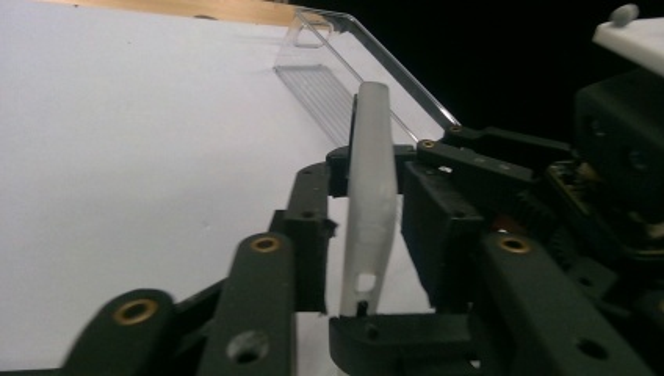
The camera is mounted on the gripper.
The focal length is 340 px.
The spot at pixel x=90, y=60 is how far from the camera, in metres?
0.28 m.

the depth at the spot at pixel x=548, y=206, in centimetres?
13 cm.

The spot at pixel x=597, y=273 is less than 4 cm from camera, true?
No.

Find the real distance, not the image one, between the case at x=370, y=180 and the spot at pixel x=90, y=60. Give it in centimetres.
29 cm.

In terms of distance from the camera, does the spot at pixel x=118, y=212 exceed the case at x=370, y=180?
Yes.

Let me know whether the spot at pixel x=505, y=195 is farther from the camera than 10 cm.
Yes.

